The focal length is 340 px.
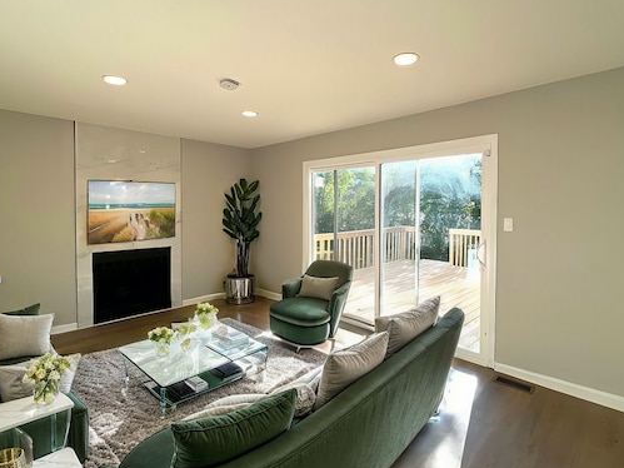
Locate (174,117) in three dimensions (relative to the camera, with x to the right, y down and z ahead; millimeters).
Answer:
(-1610, -1393, 3978)

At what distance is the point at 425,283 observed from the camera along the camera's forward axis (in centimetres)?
386

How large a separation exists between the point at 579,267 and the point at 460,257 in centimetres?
103

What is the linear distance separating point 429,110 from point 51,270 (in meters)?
4.85

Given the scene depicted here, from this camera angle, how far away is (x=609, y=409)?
2.55 m

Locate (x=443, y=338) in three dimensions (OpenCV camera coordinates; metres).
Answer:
(0.82, 0.64, 2.09)

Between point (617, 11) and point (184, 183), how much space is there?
515 cm

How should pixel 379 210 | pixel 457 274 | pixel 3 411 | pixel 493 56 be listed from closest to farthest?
pixel 3 411, pixel 493 56, pixel 457 274, pixel 379 210

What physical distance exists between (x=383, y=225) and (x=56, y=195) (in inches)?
159

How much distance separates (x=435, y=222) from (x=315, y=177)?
2044 millimetres

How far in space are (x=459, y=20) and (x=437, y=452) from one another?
259 cm

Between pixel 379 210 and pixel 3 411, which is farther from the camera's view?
pixel 379 210

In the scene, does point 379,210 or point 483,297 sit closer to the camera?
point 483,297

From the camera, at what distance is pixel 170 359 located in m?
2.87

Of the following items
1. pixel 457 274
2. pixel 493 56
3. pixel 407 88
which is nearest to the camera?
pixel 493 56

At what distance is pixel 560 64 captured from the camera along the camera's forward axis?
2.31m

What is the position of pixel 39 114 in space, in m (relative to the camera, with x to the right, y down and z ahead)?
(-3.16, -1.41, 4.02)

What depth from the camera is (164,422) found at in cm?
252

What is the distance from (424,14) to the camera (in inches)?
68.8

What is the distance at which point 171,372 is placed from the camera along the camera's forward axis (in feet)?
8.75

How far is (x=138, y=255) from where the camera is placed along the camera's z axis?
495 centimetres

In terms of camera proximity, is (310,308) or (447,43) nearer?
(447,43)

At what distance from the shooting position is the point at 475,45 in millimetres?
2069
